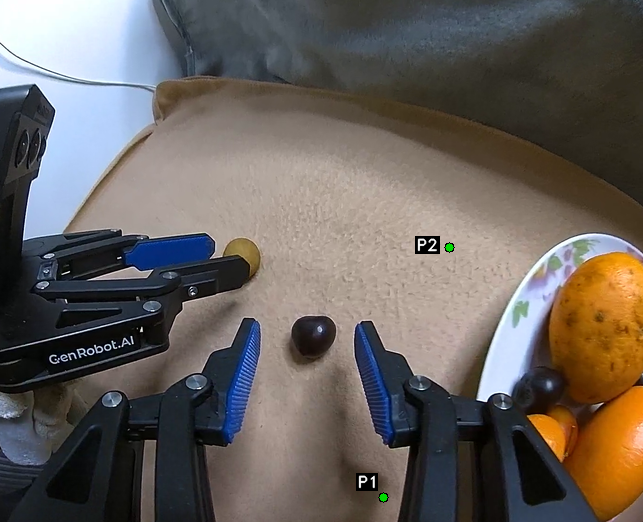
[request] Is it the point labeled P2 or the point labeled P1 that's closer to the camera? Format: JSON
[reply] {"estimate": "point labeled P1"}
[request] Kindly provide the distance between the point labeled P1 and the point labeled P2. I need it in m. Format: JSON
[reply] {"estimate_m": 0.15}
